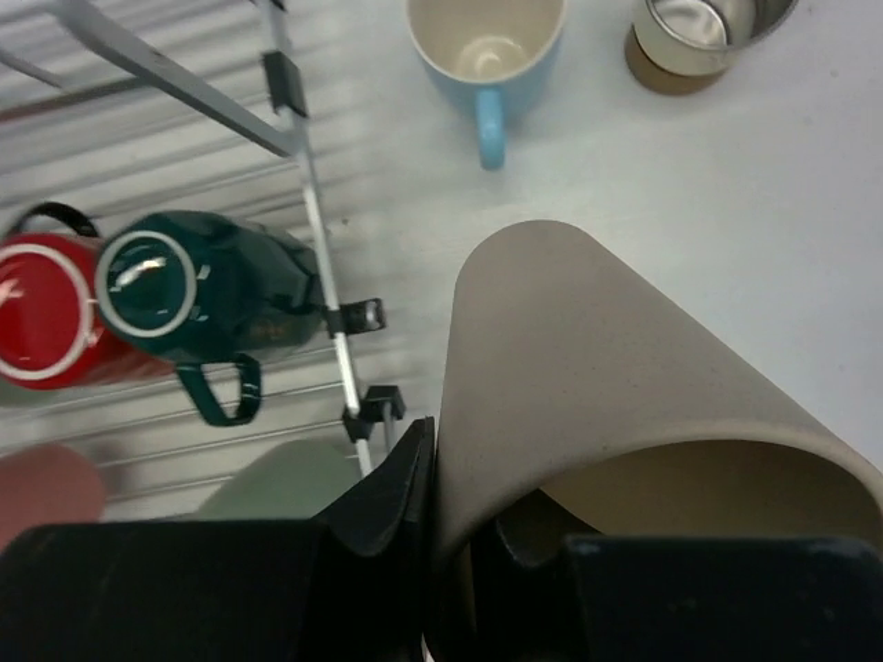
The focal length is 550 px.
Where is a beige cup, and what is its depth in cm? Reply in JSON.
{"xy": [589, 393], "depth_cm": 8.8}
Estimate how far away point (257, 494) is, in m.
0.279
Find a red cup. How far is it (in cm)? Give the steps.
Position in the image: (57, 345)
Edges: (86, 236), (86, 385)
Apparent size = 385 − 236 = 149 px
Real size ≈ 7.8 cm
Depth = focal length × real size / apparent size = 550 × 7.8 / 149 = 28.8 cm
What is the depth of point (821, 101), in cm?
34.0
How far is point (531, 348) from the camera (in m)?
0.108
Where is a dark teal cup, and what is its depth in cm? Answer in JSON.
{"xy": [200, 288], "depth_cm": 23.2}
